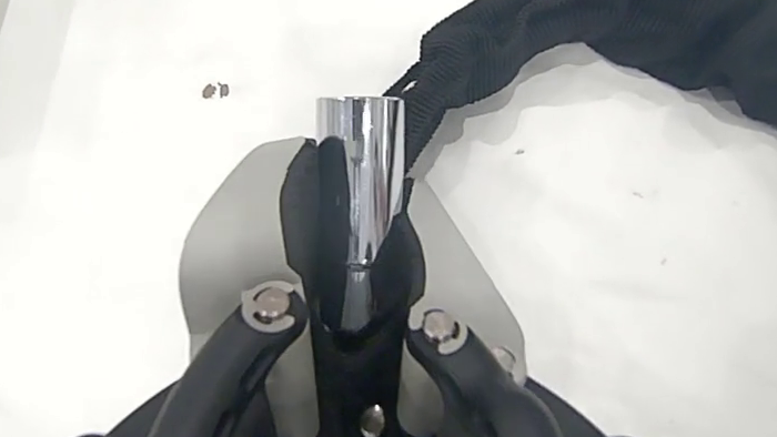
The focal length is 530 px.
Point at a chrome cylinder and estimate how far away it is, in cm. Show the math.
Pixel: (361, 130)
Endpoints: (360, 97), (360, 329)
Size in pixels = 329 − 97 = 232 px
Real size ≈ 4.6 cm
Depth = focal length × real size ÷ size in pixels = 530 × 4.6 ÷ 232 = 10.5 cm
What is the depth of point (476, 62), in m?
0.134
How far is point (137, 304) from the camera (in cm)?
14.8
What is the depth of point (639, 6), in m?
0.128
